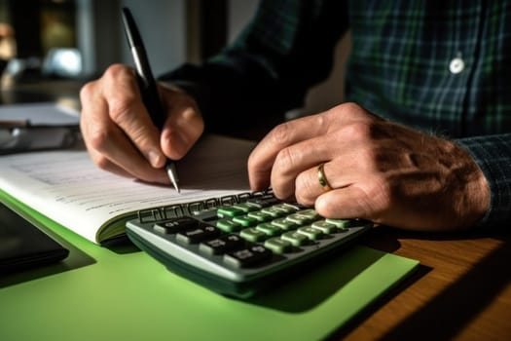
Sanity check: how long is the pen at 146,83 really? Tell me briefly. 0.145 m end to end.
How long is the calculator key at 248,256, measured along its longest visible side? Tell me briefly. It's about 0.024 m long.
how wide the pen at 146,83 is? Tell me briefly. Just about 0.012 m.
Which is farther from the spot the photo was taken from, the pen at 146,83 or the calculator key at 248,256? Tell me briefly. The pen.
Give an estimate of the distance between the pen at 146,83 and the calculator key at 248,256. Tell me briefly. Around 0.232 m.
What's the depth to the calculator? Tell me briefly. Roughly 0.392 m.
